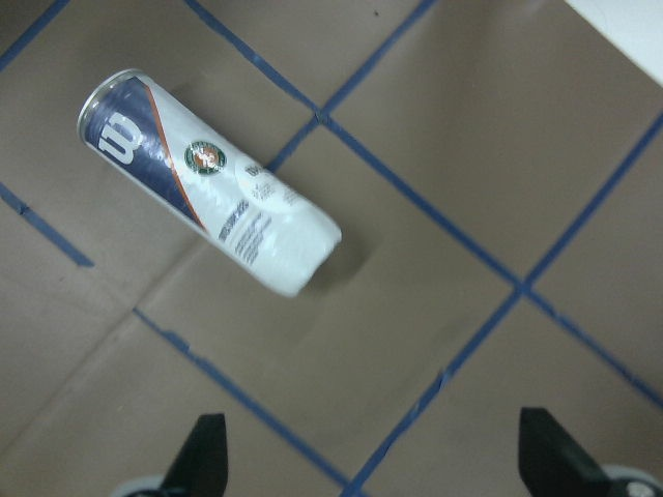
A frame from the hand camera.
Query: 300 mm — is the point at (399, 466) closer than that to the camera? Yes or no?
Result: no
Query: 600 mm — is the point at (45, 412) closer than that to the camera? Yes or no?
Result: yes
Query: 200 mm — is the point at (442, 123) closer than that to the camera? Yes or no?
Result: no
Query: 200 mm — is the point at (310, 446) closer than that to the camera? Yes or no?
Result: no
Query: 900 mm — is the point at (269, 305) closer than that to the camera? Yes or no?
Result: yes
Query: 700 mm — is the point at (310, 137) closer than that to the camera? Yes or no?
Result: yes
